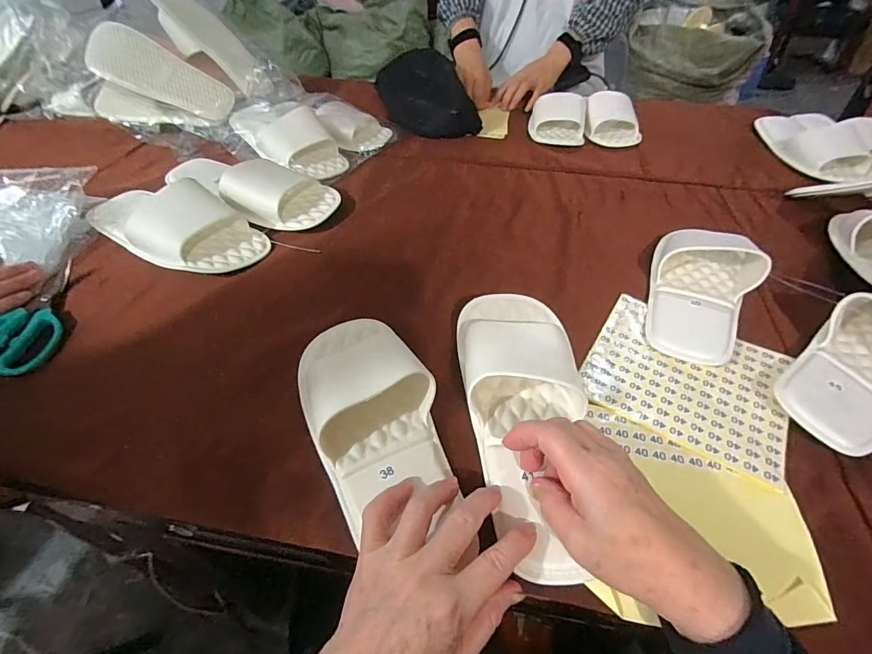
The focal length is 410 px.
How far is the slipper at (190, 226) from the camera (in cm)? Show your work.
Opposite edges: (87, 215), (271, 250)
Actual span across the line of sight ≈ 22.6 cm
Span in pixels = √((271 − 87)² + (250 − 215)²) = 187 px
Distance from the camera = focal length × actual span ÷ span in pixels = 410 × 22.6 ÷ 187 = 49.6 cm
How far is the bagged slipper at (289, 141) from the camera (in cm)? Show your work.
Opposite edges: (229, 119), (349, 168)
Actual span across the line of sight ≈ 20.8 cm
Span in pixels = √((349 − 229)² + (168 − 119)²) = 130 px
Distance from the camera = focal length × actual span ÷ span in pixels = 410 × 20.8 ÷ 130 = 65.6 cm
